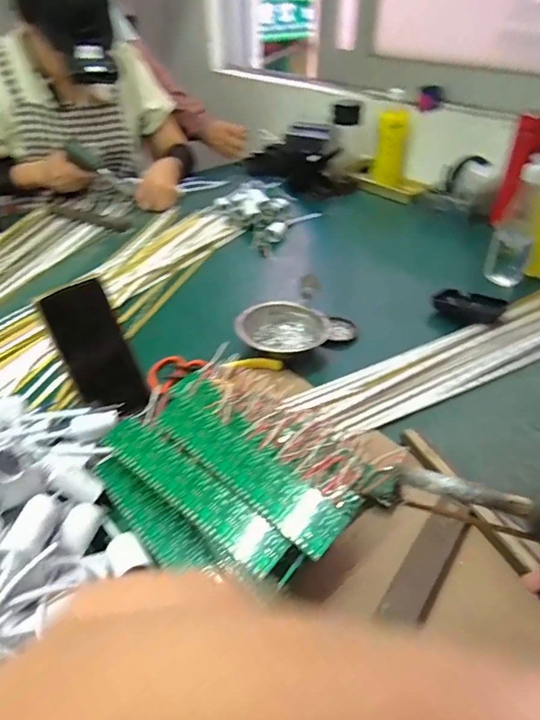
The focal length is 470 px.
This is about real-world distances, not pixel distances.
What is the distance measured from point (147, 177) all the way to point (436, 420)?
797 mm

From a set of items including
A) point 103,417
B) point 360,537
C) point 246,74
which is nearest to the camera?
point 360,537

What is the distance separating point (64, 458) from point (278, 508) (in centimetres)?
24.8

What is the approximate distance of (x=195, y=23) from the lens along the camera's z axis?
1.378 m

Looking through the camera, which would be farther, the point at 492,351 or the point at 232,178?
the point at 232,178

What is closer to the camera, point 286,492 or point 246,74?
point 286,492

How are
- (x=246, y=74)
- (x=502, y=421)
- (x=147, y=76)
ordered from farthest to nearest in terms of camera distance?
(x=246, y=74) → (x=147, y=76) → (x=502, y=421)

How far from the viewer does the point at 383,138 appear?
104.4 centimetres

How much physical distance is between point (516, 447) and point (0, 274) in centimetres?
82.6

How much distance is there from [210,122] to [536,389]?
3.610 feet

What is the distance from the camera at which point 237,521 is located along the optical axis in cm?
37.1

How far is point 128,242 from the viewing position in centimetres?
94.3

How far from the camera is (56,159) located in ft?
3.298

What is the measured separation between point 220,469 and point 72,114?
98.5cm

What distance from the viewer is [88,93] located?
3.414 feet

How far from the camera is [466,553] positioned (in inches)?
16.51

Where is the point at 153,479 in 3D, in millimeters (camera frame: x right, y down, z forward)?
(-99, 102, 405)

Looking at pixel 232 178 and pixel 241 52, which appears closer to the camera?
pixel 232 178

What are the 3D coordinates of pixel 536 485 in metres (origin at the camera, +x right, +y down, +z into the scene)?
(0.281, 0.132, 0.500)

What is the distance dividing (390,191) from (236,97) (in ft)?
2.246

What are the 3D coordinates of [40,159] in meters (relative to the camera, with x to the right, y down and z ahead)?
(-0.489, -0.426, 1.008)

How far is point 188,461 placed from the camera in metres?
0.411

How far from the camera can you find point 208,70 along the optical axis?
4.729 feet
